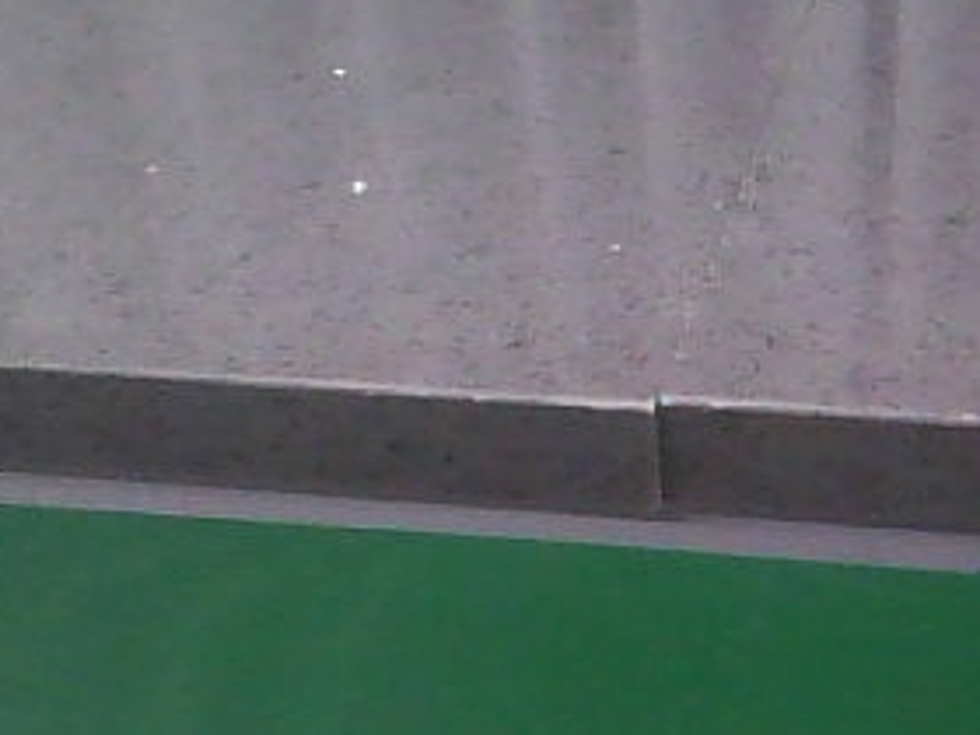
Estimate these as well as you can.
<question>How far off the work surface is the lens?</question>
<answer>265 millimetres</answer>
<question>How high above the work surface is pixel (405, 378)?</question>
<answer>0 millimetres</answer>
